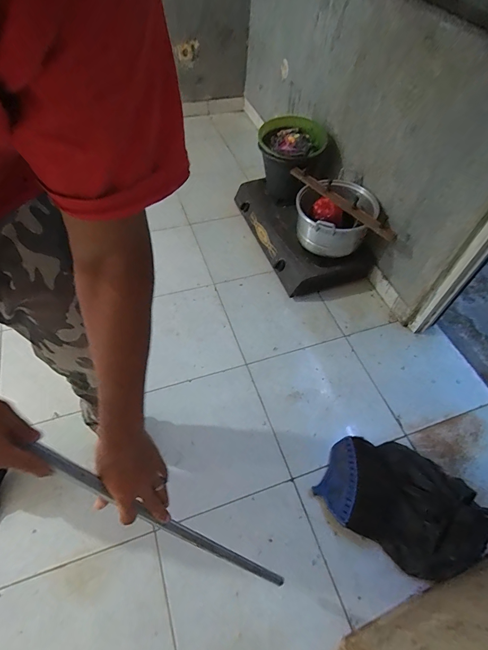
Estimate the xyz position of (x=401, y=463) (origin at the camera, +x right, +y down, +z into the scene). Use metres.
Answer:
(0.448, 0.394, 0.987)

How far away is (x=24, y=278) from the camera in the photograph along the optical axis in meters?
0.483

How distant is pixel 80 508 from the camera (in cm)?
95.3

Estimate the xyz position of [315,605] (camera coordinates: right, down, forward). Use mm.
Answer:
(175, 686, 848)

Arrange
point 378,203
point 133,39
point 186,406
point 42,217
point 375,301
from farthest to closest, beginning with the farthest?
point 375,301 → point 378,203 → point 186,406 → point 42,217 → point 133,39

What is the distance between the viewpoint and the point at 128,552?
0.899m

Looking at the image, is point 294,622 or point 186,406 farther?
point 186,406

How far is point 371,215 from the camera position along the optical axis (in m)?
1.236

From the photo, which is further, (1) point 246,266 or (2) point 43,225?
(1) point 246,266

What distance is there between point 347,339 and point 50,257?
3.502 feet

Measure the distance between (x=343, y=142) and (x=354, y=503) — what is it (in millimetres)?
1407

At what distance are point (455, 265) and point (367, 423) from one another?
563mm

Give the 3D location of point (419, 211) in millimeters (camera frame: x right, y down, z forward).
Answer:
(590, -382, 1166)

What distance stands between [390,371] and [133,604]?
1.021 metres

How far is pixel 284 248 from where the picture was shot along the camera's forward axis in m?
1.457

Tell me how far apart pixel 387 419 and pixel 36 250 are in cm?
108.3

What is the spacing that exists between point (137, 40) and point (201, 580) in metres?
1.050

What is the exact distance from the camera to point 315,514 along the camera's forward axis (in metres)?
0.962

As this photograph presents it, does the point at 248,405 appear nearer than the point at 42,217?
No

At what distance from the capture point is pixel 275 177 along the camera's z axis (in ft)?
4.914

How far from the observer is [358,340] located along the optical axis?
1.302 m

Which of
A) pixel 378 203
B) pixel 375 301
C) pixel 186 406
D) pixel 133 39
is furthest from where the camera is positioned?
pixel 375 301

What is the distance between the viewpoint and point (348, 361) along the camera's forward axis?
1.266m
